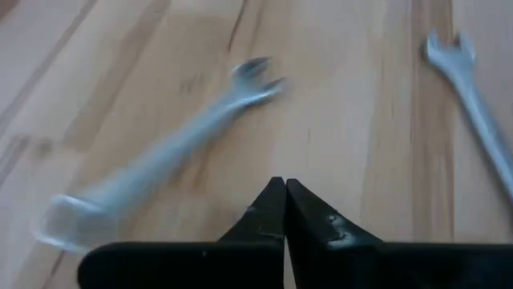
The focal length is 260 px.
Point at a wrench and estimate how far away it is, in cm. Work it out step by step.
Location: (84, 219)
Edge pixels: (50, 243), (279, 79)
Size in the image = √((279 - 50)² + (243 - 79)²) = 282 px
True size ≈ 13.2 cm
Distance from the camera = focal length × true size / size in the image = 260 × 13.2 / 282 = 12.2 cm
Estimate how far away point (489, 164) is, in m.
0.130
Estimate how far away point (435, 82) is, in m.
0.148
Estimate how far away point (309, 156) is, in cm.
12.8
